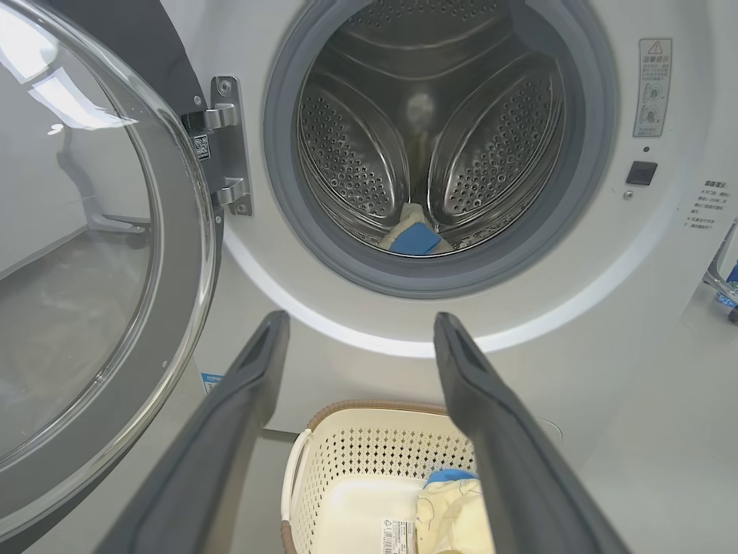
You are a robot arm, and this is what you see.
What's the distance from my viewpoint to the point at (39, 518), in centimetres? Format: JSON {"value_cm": 17.7}
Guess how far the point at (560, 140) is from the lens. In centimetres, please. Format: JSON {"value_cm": 37.2}
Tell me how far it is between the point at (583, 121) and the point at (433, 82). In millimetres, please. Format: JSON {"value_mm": 347}
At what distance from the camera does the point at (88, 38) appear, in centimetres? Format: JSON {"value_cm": 19.8}
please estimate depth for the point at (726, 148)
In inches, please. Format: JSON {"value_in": 12.4}
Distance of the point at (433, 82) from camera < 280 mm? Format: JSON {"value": false}
